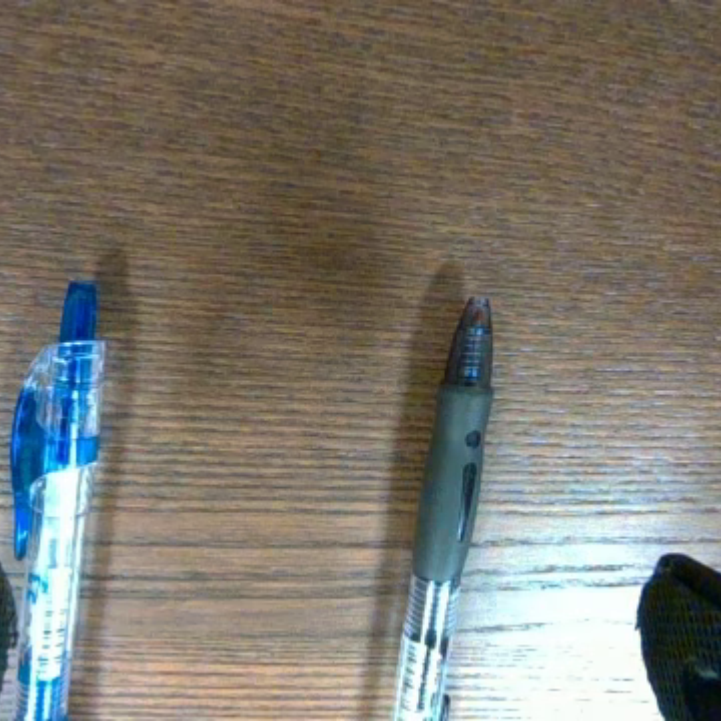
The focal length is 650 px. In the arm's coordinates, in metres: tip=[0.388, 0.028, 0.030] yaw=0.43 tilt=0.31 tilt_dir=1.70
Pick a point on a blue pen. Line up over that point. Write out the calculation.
Blue pen: at (59, 407)
Going straight down, the gripper lands at: (315, 494)
Gap right in the picture ≈ -0.047 m
Gap up in the picture ≈ 0.022 m
Picture right, in the arm's axes = (cos(yaw), sin(yaw)) = (cos(0.43), sin(0.43)) = (0.909, 0.417)
Picture up, in the arm's axes = (-sin(yaw), cos(yaw)) = (-0.417, 0.909)
Move = gap right * picture right + gap up * picture up = -0.047 * (0.909, 0.417) + 0.022 * (-0.417, 0.909) = (-0.052, 0.000) m
Target = tip + move = (0.388, 0.028) + (-0.052, 0.000) = (0.336, 0.028) m
Length of the move = sqrt((-0.052)^2 + 0.000^2) = 0.052 m
Lined up before the move (within 0.02 m)? 0.052 >= 0.02, so no
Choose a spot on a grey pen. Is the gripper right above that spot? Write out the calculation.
Grey pen: at (453, 463)
Going straight down, the gripper lands at: (315, 494)
Gap right in the picture ≈ 0.026 m
Gap up in the picture ≈ 0.009 m
Picture right, in the arm's axes = (cos(yaw), sin(yaw)) = (cos(0.43), sin(0.43)) = (0.909, 0.417)
Picture up, in the arm's axes = (-sin(yaw), cos(yaw)) = (-0.417, 0.909)
Move = gap right * picture right + gap up * picture up = 0.026 * (0.909, 0.417) + 0.009 * (-0.417, 0.909) = (0.020, 0.019) m
Target = tip + move = (0.388, 0.028) + (0.020, 0.019) = (0.408, 0.047) m
Length of the move = sqrt(0.020^2 + 0.019^2) = 0.028 m
Lined up (within 0.02 m)? 0.028 >= 0.02, so no
